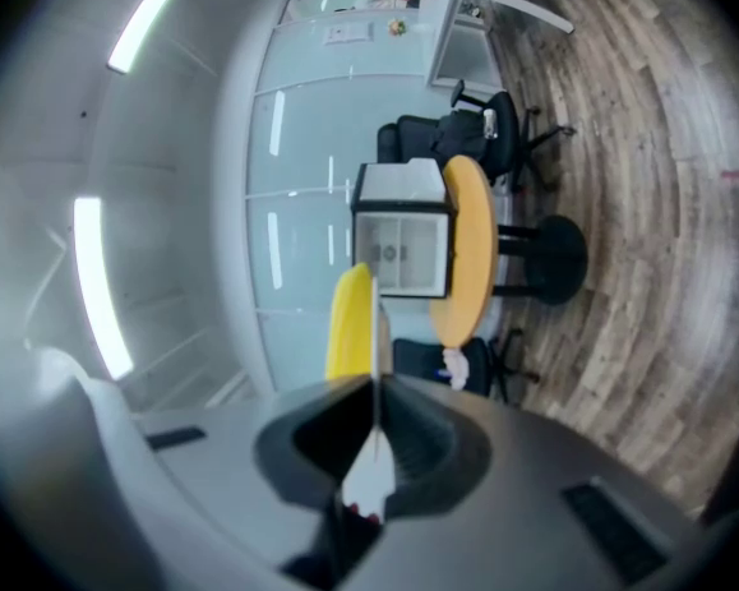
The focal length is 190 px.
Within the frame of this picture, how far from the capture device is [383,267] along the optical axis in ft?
3.461

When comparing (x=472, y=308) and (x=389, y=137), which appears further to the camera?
(x=389, y=137)

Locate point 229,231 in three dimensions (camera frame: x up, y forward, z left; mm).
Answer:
(611, 1604, 1392)

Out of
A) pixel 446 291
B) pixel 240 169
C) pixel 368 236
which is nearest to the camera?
pixel 446 291

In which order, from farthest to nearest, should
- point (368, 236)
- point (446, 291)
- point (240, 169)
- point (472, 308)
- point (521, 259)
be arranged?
point (240, 169), point (521, 259), point (368, 236), point (446, 291), point (472, 308)

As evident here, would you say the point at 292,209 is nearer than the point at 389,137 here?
No

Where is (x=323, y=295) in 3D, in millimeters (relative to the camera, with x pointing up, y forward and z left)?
(-2, 1655, 401)

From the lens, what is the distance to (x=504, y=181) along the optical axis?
106.2 centimetres

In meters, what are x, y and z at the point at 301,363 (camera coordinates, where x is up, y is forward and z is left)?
(-0.711, 1.914, 0.706)

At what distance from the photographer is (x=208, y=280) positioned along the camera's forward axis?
5.889ft

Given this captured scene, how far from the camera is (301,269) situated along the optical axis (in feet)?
5.290

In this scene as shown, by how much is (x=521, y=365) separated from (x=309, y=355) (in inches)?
73.27

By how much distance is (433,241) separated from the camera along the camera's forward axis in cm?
98.3

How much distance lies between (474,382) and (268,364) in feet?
6.671

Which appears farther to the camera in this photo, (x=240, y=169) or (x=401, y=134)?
(x=240, y=169)

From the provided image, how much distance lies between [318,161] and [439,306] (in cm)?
143.6

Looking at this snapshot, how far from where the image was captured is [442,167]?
1.042 meters

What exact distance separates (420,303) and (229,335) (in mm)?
2134

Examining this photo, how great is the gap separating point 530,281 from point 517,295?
0.699 ft

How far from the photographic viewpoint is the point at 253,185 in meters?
1.447

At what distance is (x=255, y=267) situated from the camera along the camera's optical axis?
167.5 centimetres

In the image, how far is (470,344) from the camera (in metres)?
1.260

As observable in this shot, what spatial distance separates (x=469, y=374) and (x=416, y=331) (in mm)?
575
